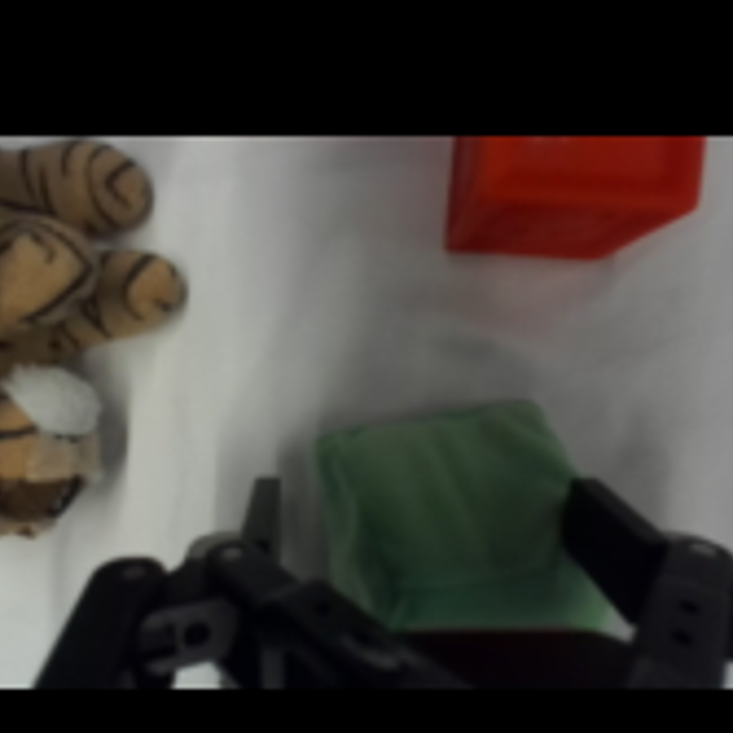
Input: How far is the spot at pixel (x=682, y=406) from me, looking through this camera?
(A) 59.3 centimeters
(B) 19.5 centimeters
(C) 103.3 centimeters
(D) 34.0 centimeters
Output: B
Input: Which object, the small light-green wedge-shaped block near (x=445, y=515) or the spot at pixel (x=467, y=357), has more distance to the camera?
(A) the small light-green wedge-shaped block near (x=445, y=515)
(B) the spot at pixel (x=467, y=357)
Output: B
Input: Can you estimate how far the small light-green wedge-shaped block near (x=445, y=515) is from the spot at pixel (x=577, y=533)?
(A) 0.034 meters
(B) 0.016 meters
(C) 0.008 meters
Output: A
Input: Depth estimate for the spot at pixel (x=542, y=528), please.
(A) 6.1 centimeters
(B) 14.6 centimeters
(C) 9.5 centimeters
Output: B
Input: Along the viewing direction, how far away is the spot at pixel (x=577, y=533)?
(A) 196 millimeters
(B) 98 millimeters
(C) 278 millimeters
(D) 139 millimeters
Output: D
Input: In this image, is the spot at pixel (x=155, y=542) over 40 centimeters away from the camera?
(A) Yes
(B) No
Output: B
